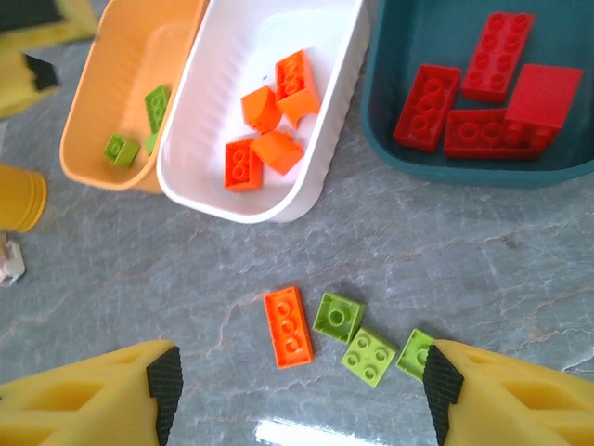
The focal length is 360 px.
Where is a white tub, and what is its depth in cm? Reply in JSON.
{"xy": [302, 190], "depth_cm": 28.7}
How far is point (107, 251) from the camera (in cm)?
44.9
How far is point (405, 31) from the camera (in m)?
0.316
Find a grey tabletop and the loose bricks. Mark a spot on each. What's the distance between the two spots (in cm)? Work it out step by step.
Grey tabletop: at (297, 432), depth ≈ 30.7 cm
Loose bricks: at (339, 318), depth ≈ 29.5 cm
Offset in the image plane ≈ 10.7 cm
Depth offset = 30.7 - 29.5 = 1.2 cm
Total distance = √(offset in the image plane² + depth offset²) = √(10.7² + 1.2²) = 10.8 cm
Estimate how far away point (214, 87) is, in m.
0.381
